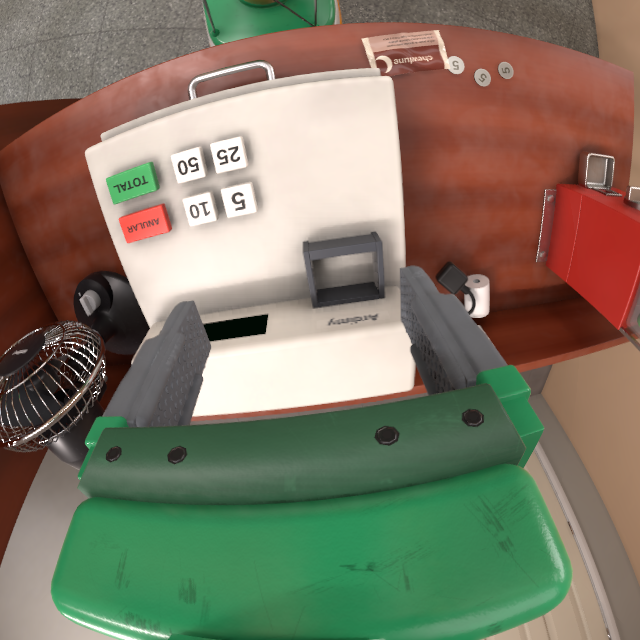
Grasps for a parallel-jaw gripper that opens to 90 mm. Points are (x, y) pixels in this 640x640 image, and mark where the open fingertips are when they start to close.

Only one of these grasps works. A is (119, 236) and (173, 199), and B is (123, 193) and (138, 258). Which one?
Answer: A

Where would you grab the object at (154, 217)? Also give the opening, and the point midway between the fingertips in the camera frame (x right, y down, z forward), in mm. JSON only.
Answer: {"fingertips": [[119, 229], [177, 214]], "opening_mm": 74, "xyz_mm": [-180, -102, 302]}

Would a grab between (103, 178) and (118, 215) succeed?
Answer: No

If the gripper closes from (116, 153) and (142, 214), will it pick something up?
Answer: No

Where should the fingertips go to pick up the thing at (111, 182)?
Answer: [[128, 162], [140, 202]]

